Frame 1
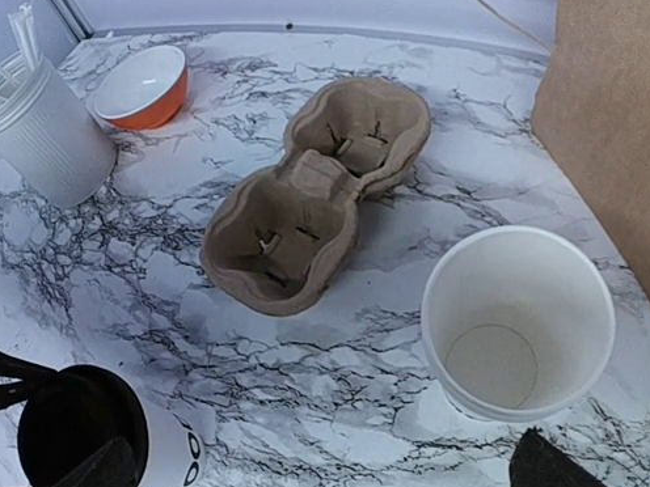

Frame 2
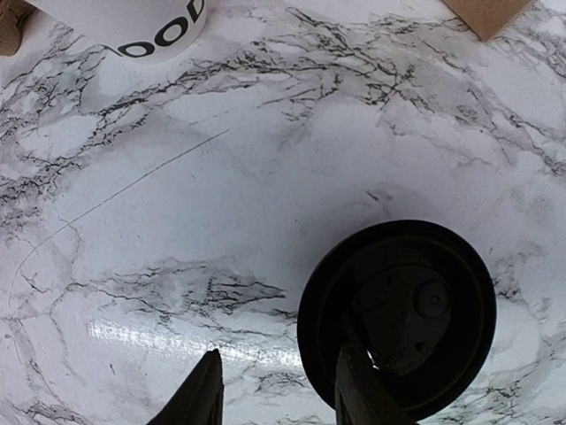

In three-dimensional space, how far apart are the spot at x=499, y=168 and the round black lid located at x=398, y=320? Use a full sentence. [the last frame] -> The distance separating the spot at x=499, y=168 and the round black lid located at x=398, y=320 is roughly 10.2 cm.
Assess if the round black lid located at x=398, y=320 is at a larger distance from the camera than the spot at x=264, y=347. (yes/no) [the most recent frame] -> No
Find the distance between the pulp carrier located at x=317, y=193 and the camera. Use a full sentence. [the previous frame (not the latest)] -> The z-distance from the camera to the pulp carrier located at x=317, y=193 is 32.2 cm.
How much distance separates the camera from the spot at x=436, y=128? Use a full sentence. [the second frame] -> The spot at x=436, y=128 appears at a camera distance of 14.3 cm.
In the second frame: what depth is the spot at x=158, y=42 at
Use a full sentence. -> The spot at x=158, y=42 has a depth from the camera of 13.0 cm.
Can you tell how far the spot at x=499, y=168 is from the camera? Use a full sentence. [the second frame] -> The depth of the spot at x=499, y=168 is 14.0 cm.
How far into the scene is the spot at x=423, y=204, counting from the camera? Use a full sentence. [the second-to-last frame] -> The spot at x=423, y=204 appears at a camera distance of 36.4 cm.
